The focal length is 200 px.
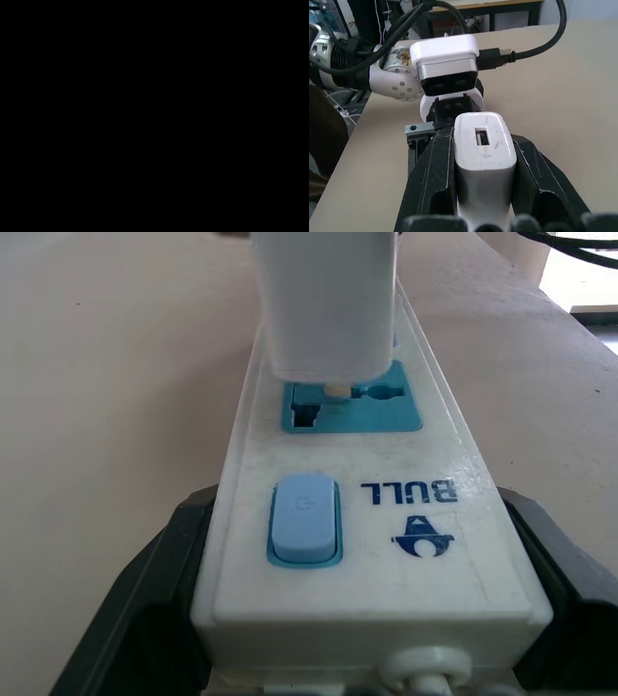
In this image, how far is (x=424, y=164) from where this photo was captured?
0.213ft

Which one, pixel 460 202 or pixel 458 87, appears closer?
pixel 460 202

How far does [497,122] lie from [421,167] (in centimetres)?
3.8

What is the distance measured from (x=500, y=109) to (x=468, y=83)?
0.395ft

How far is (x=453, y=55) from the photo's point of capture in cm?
13.6

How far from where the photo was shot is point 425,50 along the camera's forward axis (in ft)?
0.449

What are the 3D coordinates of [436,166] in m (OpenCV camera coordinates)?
(-0.008, 0.016, 0.063)

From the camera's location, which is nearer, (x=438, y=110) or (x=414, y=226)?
(x=414, y=226)

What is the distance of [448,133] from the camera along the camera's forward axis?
0.271 ft

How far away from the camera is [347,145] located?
0.805ft

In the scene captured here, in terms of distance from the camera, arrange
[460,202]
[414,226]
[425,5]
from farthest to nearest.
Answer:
1. [425,5]
2. [460,202]
3. [414,226]

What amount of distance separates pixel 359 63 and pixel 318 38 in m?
0.054

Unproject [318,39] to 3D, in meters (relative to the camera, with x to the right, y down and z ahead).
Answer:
(-0.166, -0.088, 0.227)

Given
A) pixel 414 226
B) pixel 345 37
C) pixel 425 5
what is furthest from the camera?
pixel 345 37

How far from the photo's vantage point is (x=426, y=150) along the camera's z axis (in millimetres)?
71

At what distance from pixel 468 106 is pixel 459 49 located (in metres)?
0.060

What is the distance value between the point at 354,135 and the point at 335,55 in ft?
0.325

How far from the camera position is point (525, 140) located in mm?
80

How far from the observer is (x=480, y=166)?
6.8cm

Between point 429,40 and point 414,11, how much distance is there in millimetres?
24

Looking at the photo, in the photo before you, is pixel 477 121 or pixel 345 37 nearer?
pixel 477 121

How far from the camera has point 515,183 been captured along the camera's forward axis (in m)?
0.074

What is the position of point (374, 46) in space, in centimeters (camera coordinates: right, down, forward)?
(-10.7, -8.3, 24.1)
